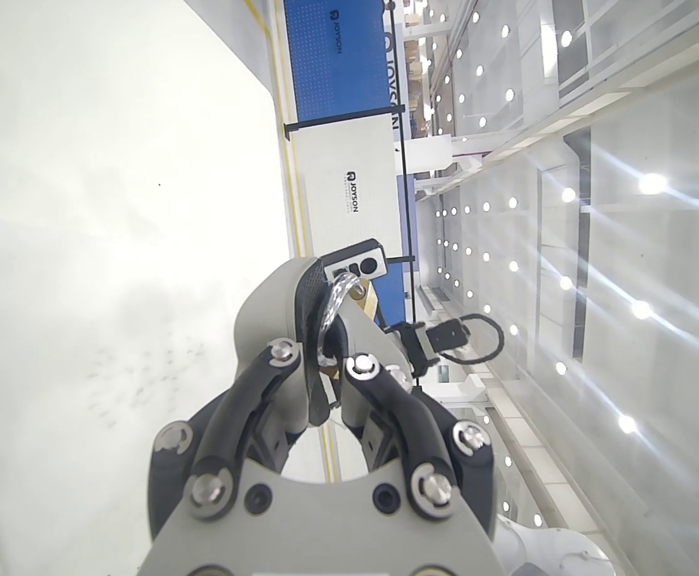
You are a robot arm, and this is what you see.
As seen in the photo, which lies farther from the camera: pixel 566,35 or the shackle located at 338,306?
pixel 566,35
Okay, how far behind pixel 9,426 does pixel 552,248 sit? Roughly is fine.
around 15ft
whats closer to the camera pixel 14,490 or pixel 644,160
pixel 14,490
Based on this photo, what's the distance between pixel 395,4 and the shackle located at 338,306? Roughly is fine.
around 11ft
Can you tell how far pixel 395,4 is from the camera? Roughly is fine.
around 8ft
How far apart, point to point, are pixel 552,248 and pixel 644,160? Roughly is fine.
around 6ft
For the log: distance between pixel 566,35 and pixel 127,186? Roughly is fine.
around 18ft
